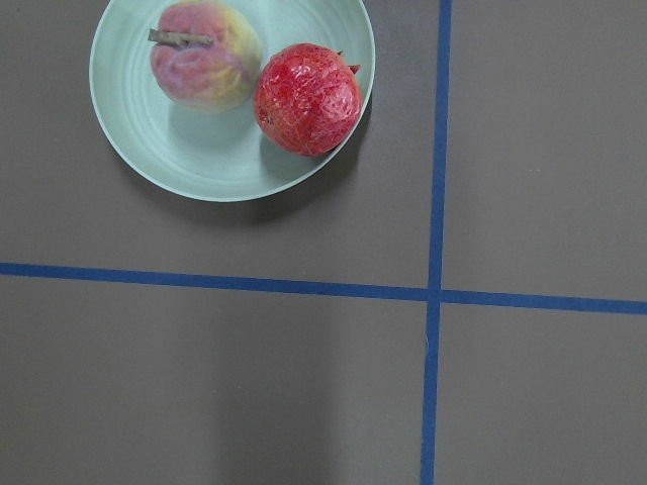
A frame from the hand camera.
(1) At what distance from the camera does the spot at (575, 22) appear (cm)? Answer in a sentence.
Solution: I'd estimate 39.2 cm.
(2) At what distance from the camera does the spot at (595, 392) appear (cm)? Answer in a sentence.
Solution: I'd estimate 35.7 cm.
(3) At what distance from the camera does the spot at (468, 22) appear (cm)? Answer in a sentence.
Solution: I'd estimate 39.6 cm.
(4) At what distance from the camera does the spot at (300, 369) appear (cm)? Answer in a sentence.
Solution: I'd estimate 36.9 cm.
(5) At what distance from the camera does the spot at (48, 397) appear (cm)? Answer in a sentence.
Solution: I'd estimate 37.5 cm.
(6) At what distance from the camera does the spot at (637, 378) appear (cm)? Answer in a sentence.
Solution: I'd estimate 35.7 cm.
